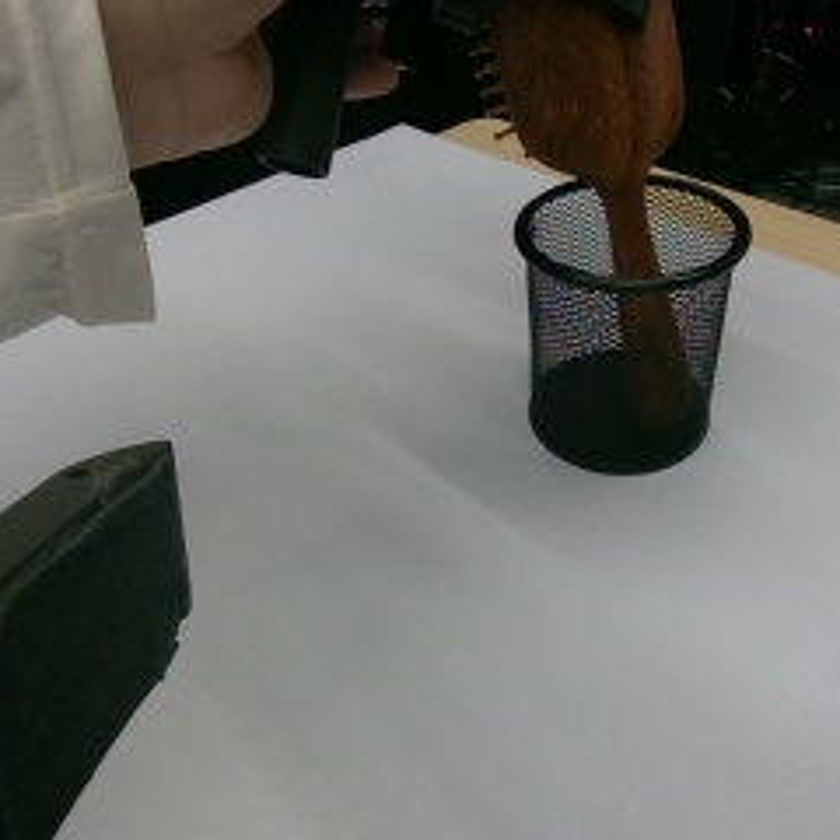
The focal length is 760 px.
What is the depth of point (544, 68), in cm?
27.6
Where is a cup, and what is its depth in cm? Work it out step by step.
Position in the image: (617, 418)
Endpoints: (534, 334), (722, 319)
Apparent span = √((722 - 534)² + (334 - 319)²) = 189 px
Actual span ≈ 7.2 cm
Depth = focal length × actual span / apparent span = 760 × 7.2 / 189 = 29.0 cm
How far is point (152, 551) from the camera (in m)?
0.081
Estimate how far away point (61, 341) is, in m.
0.435
